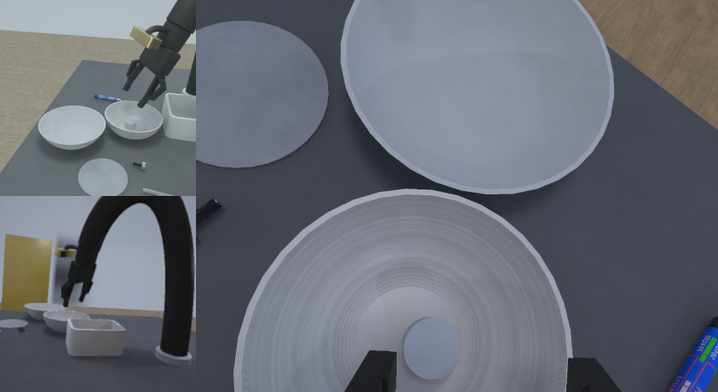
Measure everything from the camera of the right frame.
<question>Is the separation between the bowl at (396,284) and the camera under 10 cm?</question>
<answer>No</answer>
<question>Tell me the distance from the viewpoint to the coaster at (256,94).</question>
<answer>25 cm.</answer>
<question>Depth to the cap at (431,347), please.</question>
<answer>Around 21 cm.</answer>
